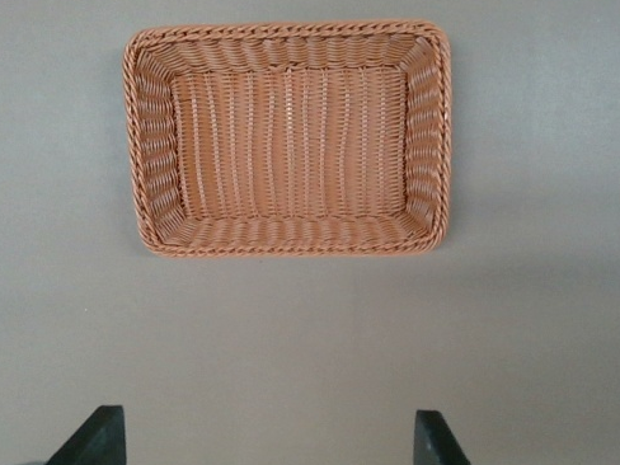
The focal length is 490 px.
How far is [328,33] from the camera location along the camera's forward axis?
51.9 centimetres

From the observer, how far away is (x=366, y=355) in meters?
0.634

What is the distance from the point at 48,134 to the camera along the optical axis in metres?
0.598

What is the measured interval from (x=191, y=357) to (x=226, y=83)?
1.144 ft

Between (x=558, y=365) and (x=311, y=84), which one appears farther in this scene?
(x=558, y=365)

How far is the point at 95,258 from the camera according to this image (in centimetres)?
62.1

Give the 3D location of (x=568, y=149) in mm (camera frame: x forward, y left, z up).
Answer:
(592, -308, 99)

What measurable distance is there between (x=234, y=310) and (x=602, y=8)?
22.03 inches

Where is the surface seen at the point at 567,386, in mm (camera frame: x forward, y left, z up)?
(635, -335, -201)

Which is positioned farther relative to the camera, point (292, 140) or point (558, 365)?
point (558, 365)

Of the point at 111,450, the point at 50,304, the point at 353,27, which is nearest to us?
the point at 111,450

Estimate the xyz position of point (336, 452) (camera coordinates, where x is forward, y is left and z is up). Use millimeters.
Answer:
(655, -35, -298)

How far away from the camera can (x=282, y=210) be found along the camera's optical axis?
605 mm

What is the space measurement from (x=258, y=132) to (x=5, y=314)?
40.9 centimetres

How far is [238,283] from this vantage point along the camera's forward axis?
623mm

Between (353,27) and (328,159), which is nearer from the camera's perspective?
(353,27)

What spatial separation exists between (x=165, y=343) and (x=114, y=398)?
10.8 centimetres

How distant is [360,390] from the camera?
2.102 feet

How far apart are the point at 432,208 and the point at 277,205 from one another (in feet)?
0.606

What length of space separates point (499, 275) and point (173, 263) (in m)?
0.410

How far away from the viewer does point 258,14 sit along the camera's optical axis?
575mm

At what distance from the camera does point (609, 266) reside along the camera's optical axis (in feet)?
2.009

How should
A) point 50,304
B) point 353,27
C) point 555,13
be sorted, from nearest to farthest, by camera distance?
point 353,27 < point 555,13 < point 50,304
